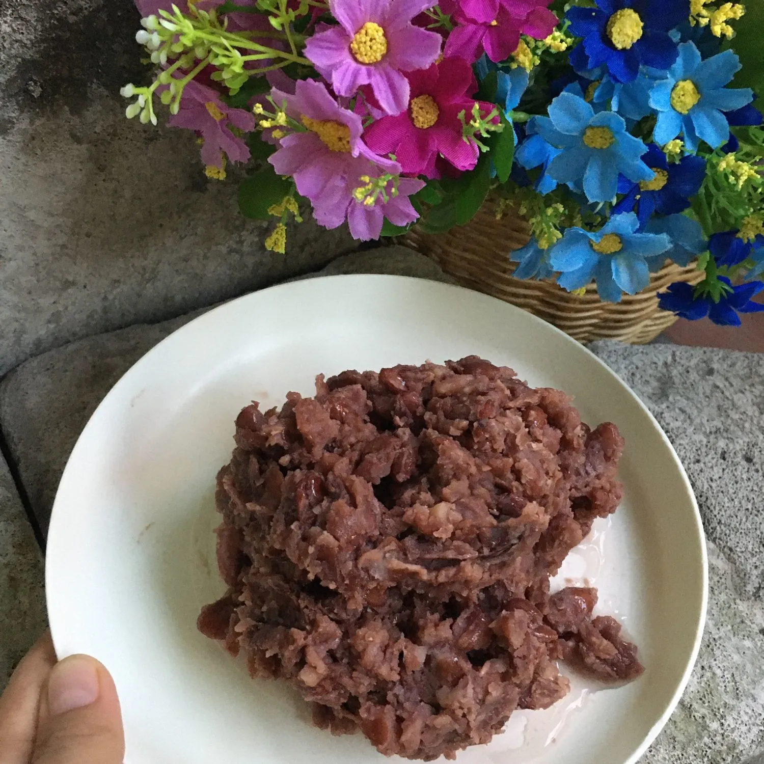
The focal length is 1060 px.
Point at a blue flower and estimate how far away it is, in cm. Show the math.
Pixel: (607, 256)
Edges: (552, 266), (669, 246)
Size in pixels = sqrt((669 - 552)^2 + (266 - 246)^2) = 119 px
True size: about 4.3 cm
Distance from the camera = focal length * true size / size in pixels = 1060 * 4.3 / 119 = 38.3 cm
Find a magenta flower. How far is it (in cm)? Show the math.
Pixel: (320, 142)
Edges: (296, 84), (342, 186)
Size in pixels = sqrt((342 - 296)^2 + (186 - 84)^2) = 112 px
True size: about 3.7 cm
Distance from the camera = focal length * true size / size in pixels = 1060 * 3.7 / 112 = 35.0 cm
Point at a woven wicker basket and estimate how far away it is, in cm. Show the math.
Pixel: (545, 298)
Edges: (407, 234), (669, 325)
Size in pixels = sqrt((669 - 407)^2 + (325 - 234)^2) = 277 px
True size: about 12.6 cm
Distance from the camera = focal length * true size / size in pixels = 1060 * 12.6 / 277 = 48.2 cm
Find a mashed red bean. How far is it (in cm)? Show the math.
Pixel: (415, 551)
Edges: (220, 557), (614, 509)
Size in pixels = sqrt((614 - 220)^2 + (557 - 509)^2) = 397 px
True size: about 13.2 cm
Distance from the camera = focal length * true size / size in pixels = 1060 * 13.2 / 397 = 35.2 cm
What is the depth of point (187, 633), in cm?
37.4
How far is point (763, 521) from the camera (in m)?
0.458
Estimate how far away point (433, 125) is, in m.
0.353
